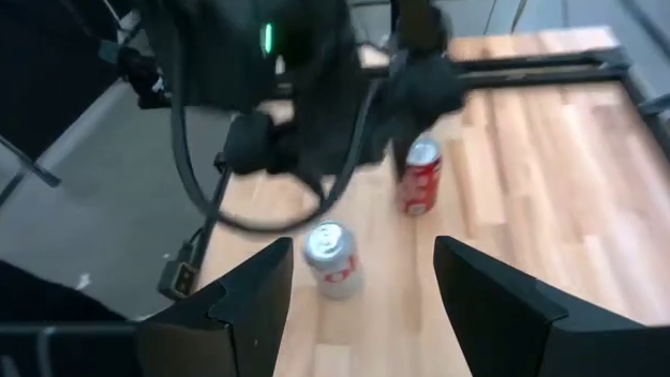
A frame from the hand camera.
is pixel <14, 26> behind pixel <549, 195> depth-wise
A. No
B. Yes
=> B
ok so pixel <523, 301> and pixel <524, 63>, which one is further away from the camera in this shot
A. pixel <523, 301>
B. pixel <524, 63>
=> B
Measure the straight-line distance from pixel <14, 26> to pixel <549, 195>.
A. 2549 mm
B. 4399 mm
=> A
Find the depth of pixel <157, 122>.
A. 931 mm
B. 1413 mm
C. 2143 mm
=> C
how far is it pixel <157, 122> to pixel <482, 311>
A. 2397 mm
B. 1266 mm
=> A
